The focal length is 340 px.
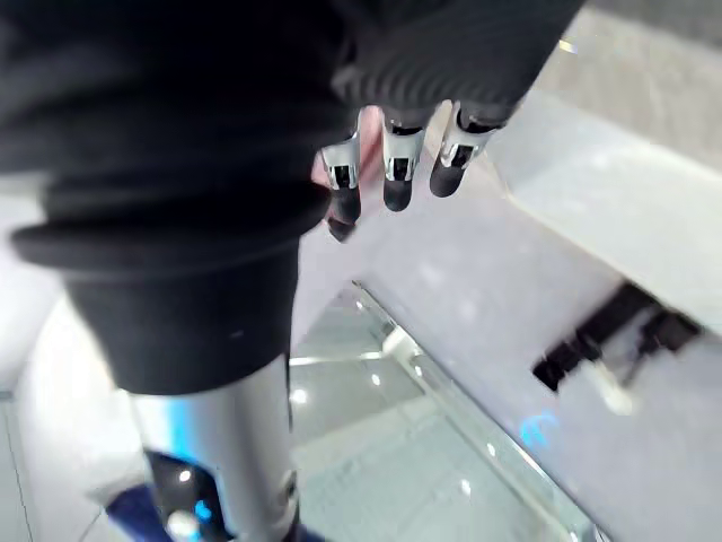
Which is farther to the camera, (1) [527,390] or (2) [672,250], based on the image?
(1) [527,390]

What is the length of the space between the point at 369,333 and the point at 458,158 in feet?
1.882

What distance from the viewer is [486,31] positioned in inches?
2.43

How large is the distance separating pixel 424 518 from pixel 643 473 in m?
0.344

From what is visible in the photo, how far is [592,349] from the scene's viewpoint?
501 mm

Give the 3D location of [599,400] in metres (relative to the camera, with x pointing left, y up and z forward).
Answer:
(-0.370, -0.175, 0.507)

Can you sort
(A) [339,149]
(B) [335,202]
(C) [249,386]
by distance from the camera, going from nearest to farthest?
(C) [249,386]
(A) [339,149]
(B) [335,202]

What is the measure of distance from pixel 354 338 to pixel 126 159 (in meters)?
0.686

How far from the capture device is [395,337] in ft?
2.211

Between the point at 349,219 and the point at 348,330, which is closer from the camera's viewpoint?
the point at 349,219

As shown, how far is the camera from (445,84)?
7.3 cm

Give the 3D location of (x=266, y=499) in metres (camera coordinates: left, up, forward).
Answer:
(0.020, -0.051, 0.080)

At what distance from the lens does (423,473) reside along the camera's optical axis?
2.038 feet

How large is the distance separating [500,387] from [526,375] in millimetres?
47

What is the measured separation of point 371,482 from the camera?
2.173 feet

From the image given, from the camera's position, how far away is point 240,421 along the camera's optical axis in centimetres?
6.9

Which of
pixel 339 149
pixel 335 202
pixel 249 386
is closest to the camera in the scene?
pixel 249 386

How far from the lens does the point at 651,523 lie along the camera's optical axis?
18.23 inches

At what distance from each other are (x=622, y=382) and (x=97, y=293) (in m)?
0.635

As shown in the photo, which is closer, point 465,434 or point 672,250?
point 672,250

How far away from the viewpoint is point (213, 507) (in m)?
0.073

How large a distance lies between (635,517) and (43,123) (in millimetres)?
711

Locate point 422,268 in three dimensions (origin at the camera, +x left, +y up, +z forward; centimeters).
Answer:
(-13.8, 2.9, 66.4)
